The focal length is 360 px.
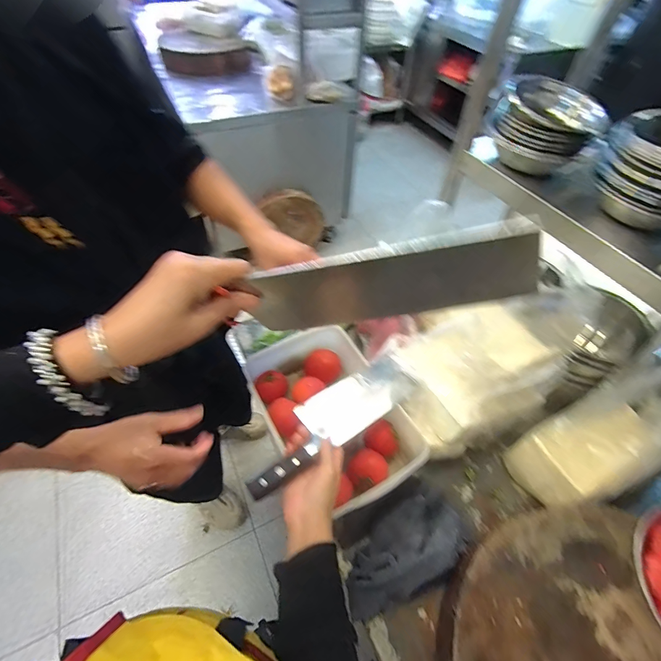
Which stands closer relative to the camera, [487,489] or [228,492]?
[487,489]

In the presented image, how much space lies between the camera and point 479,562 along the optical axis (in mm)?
441

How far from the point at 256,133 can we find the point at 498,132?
1.169m

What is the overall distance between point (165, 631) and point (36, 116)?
0.475m

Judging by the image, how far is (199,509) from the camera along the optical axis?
120.5cm

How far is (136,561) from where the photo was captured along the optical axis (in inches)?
44.40

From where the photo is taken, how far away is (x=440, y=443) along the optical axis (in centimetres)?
56.2

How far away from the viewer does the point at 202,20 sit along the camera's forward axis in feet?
5.393

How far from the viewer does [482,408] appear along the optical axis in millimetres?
562

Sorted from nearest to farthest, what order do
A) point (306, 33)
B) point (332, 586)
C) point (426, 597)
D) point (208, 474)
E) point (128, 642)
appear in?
point (128, 642) → point (332, 586) → point (426, 597) → point (208, 474) → point (306, 33)

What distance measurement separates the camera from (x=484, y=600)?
0.418 m

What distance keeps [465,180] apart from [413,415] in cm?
46.8

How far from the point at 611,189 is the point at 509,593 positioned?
58.3 cm

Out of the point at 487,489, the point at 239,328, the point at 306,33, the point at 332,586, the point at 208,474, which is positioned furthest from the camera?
the point at 306,33

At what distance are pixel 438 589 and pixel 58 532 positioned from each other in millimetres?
1274

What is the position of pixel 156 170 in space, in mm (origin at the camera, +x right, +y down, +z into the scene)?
(-277, -255, 570)

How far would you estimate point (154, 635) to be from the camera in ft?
0.960

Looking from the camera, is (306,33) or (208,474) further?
(306,33)

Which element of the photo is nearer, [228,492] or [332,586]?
[332,586]

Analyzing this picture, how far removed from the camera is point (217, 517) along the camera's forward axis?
118.9cm

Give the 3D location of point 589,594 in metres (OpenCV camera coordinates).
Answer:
(0.309, 0.316, 0.427)

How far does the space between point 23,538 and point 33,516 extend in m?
0.065

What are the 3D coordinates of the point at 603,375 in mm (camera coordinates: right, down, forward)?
(429, 71, 560)
